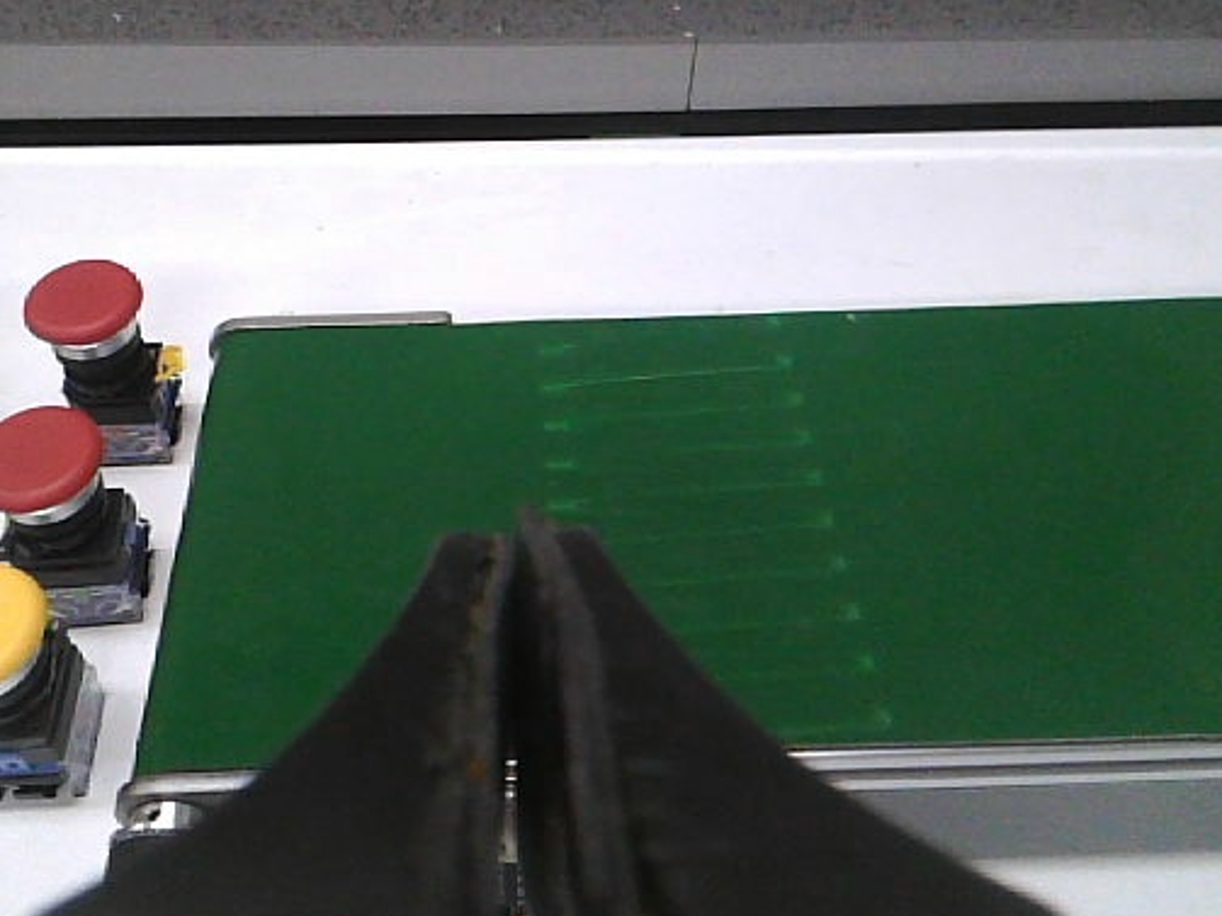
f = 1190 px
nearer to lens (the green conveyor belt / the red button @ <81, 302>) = the green conveyor belt
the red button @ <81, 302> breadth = 0.037 meters
